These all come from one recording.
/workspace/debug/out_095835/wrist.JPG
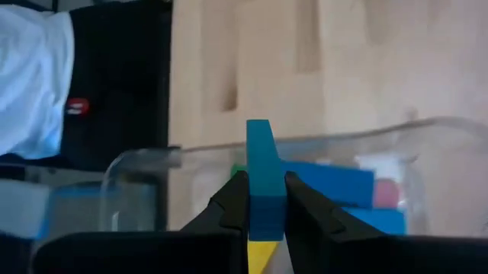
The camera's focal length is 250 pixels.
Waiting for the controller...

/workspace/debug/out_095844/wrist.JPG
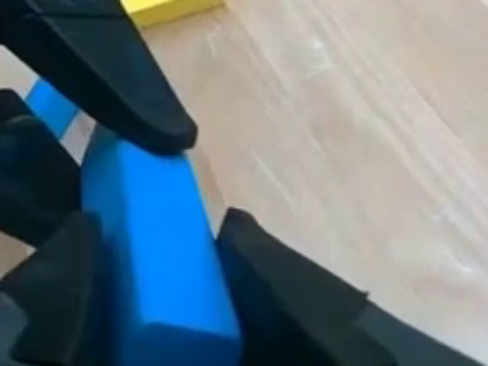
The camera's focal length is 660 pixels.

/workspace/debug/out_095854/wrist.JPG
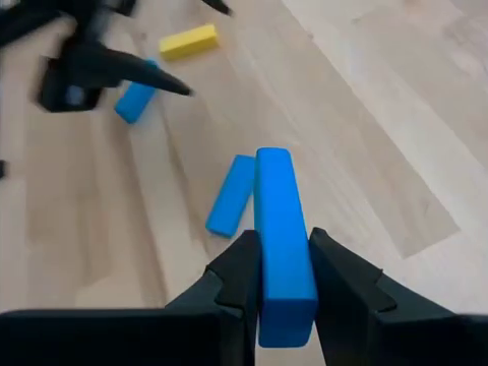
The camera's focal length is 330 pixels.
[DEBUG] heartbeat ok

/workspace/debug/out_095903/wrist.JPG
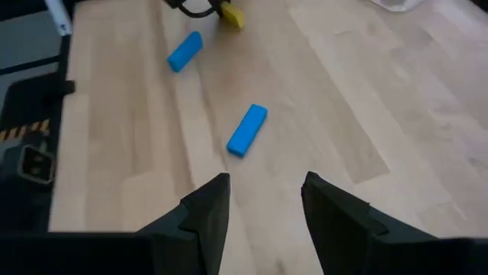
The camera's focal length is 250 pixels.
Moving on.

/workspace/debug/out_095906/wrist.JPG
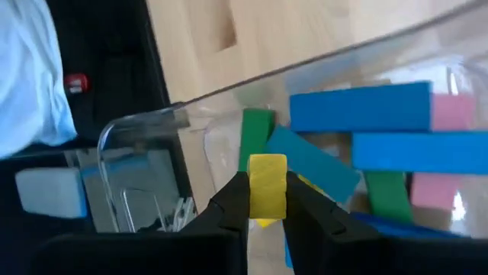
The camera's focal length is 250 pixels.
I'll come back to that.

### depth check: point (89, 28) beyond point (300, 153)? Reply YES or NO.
YES

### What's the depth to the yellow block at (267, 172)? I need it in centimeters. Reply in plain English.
Roughly 9.5 centimetres.

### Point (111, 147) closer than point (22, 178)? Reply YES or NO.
YES

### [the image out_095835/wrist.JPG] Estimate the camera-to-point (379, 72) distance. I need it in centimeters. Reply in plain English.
The depth is 23.2 centimetres.

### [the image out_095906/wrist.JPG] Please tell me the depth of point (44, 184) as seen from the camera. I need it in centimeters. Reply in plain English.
I'd say 51.6 centimetres.

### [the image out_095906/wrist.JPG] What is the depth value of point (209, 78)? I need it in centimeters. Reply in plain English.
Estimated at 24.3 centimetres.

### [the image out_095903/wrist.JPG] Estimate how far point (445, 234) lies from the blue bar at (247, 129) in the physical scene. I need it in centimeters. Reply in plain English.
Around 25.0 centimetres.

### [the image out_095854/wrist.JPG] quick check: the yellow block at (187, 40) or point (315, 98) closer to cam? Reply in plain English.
Looks like point (315, 98).

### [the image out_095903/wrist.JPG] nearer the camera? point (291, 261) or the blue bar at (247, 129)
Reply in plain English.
Point (291, 261) is closer to the camera.

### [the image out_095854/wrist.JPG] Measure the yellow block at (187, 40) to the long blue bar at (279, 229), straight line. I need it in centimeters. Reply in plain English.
About 36.6 centimetres apart.

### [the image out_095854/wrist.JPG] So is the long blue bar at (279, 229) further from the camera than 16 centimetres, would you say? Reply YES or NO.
NO

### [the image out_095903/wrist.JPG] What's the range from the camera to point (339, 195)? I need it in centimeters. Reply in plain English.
Looks like 8.2 centimetres.

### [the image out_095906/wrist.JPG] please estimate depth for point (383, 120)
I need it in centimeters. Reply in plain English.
About 16.1 centimetres from the camera.

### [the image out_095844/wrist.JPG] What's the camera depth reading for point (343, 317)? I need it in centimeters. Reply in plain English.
Around 7.5 centimetres.

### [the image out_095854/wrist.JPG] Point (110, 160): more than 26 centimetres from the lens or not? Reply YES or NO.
YES

